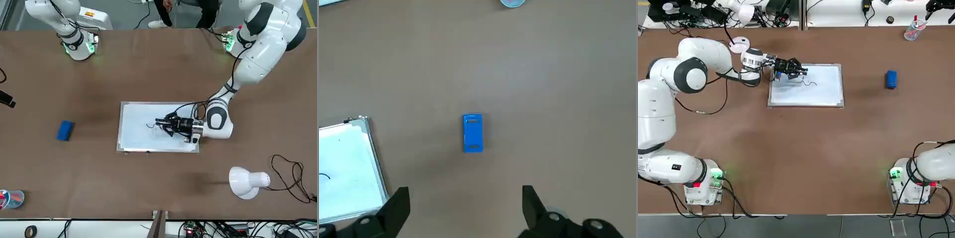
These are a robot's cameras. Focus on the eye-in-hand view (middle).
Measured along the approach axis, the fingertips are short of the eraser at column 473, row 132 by 0.382 metres.
